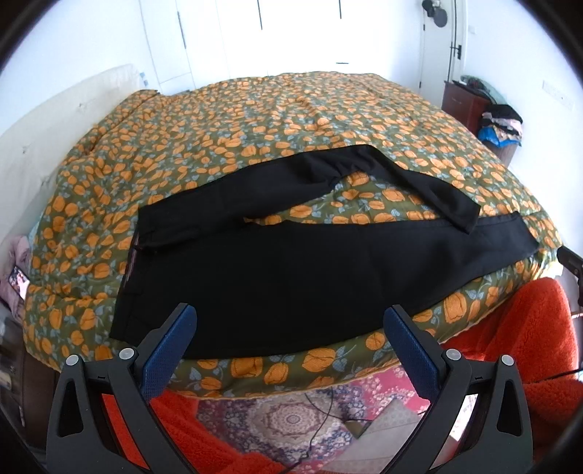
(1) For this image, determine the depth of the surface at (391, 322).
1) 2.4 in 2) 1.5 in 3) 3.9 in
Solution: 3) 3.9 in
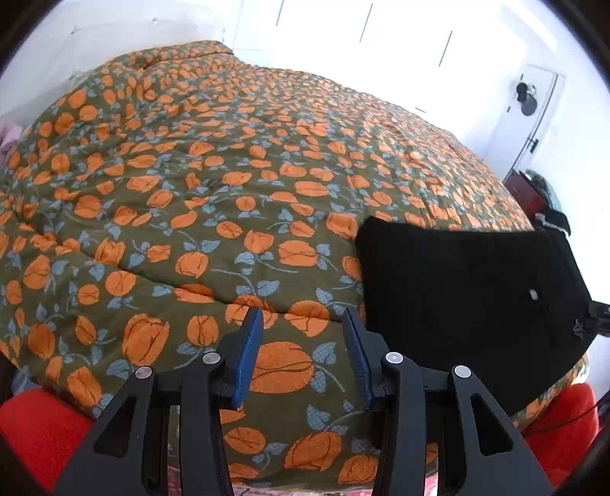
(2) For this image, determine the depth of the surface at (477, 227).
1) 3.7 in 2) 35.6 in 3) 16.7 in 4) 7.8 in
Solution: 3) 16.7 in
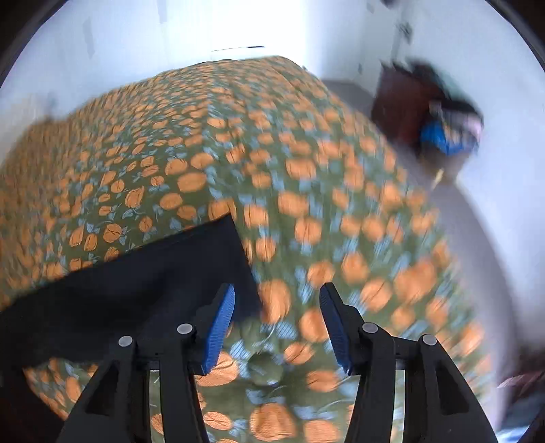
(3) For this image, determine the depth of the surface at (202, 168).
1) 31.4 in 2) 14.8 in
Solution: 2) 14.8 in
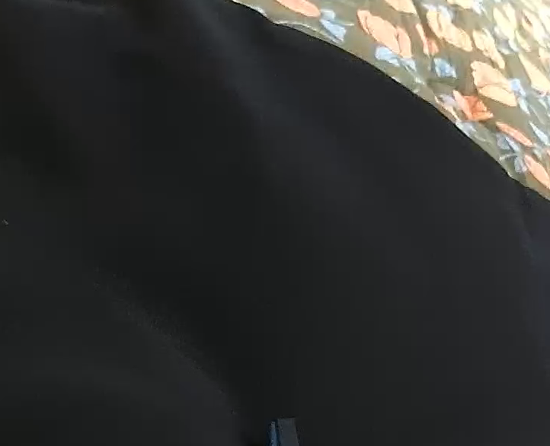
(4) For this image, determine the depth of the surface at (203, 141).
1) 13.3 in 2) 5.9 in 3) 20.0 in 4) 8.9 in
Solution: 2) 5.9 in
